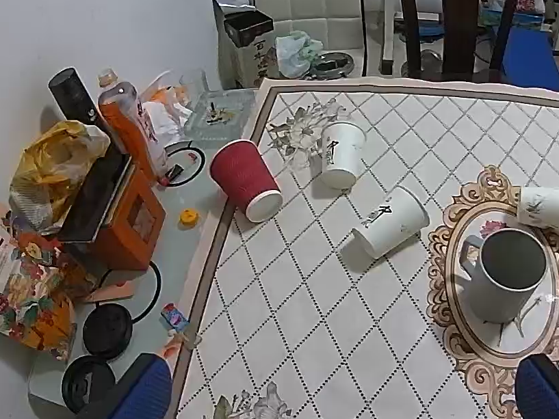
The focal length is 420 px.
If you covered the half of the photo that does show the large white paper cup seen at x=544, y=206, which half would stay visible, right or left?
Left.

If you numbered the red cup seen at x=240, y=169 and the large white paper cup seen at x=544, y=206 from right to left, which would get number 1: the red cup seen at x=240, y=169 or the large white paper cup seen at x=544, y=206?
The large white paper cup.

